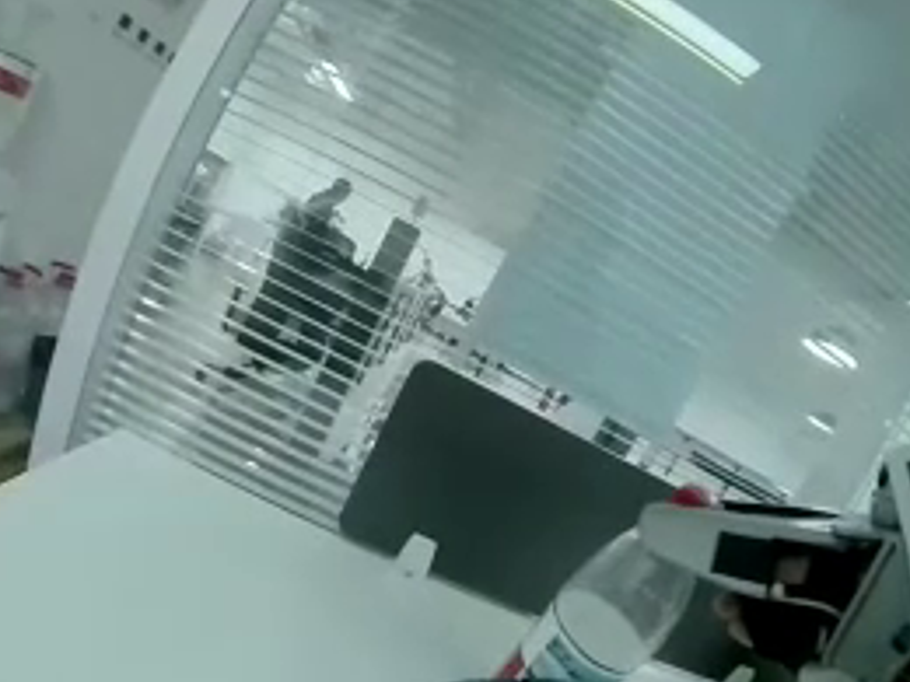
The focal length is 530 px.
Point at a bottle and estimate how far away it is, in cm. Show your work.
Location: (624, 603)
Opposite edges: (558, 597), (646, 661)
Span in the image = sqrt((646 - 558)^2 + (661 - 597)^2) = 109 px
True span ≈ 6.1 cm
Distance = focal length * true span / span in the image = 530 * 6.1 / 109 = 29.7 cm
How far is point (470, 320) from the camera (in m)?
0.661
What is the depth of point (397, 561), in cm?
62.6
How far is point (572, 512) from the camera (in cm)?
64.7
